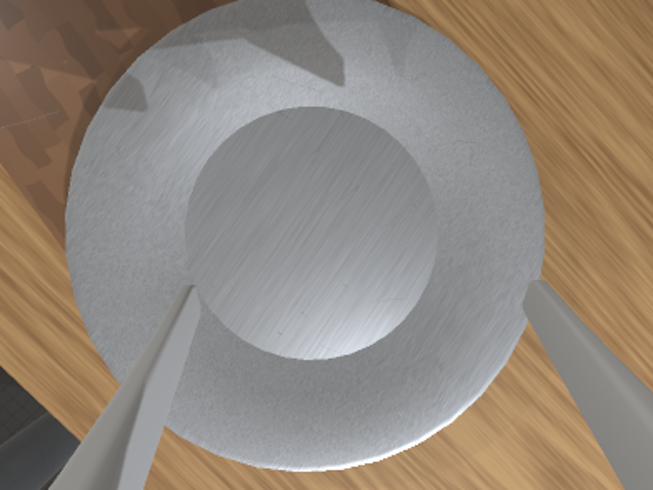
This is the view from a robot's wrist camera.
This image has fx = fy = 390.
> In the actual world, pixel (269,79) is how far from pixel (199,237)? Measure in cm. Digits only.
9.1
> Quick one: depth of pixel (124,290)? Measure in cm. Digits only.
19.3
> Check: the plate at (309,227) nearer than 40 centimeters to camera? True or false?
True
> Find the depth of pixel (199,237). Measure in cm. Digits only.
20.7
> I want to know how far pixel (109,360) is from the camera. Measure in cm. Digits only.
18.7
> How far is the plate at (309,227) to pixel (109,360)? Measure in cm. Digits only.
11.8
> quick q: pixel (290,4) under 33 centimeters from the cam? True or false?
True
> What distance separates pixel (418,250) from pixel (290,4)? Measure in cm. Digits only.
14.2
